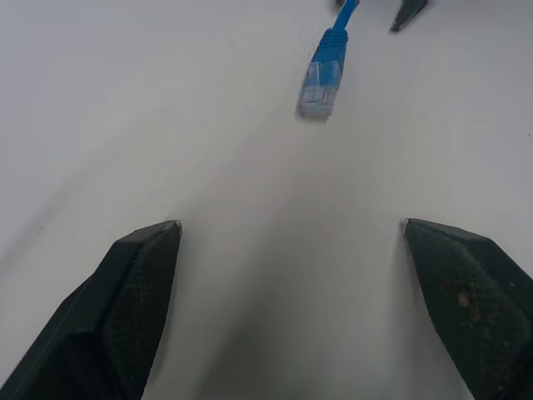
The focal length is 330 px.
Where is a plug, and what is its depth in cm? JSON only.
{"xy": [321, 84], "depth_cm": 12.2}
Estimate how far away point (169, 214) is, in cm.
10.7
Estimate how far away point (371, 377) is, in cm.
8.5
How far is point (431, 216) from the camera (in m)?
0.103
